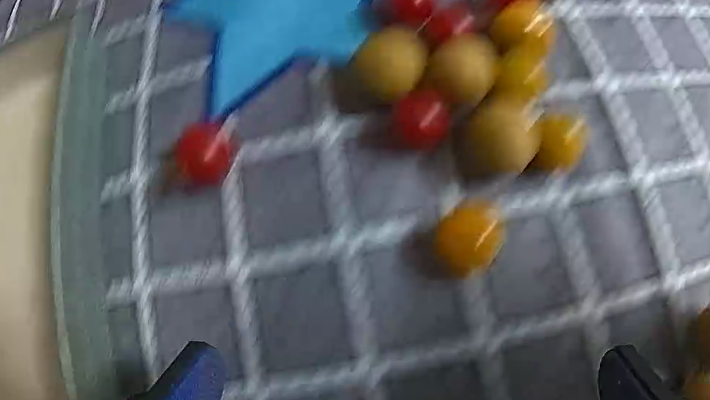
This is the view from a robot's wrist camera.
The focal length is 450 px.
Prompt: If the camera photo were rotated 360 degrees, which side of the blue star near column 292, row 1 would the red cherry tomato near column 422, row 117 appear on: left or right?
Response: Right.

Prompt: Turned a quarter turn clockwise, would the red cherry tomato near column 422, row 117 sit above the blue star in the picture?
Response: No.

